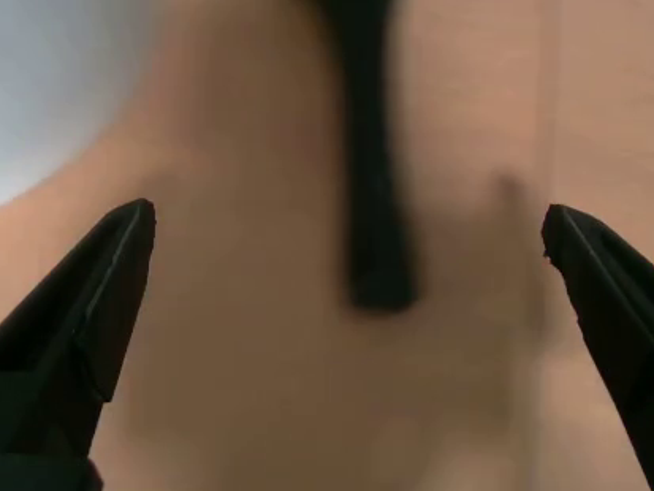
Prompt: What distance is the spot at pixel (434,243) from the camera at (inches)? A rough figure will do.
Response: 6

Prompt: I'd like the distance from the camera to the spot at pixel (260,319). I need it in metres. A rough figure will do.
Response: 0.14

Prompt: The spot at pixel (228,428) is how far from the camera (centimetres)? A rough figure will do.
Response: 13

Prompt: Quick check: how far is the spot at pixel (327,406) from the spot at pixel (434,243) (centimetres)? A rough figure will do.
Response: 5

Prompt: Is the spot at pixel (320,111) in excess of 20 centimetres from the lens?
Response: no

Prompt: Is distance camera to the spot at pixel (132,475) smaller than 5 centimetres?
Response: no

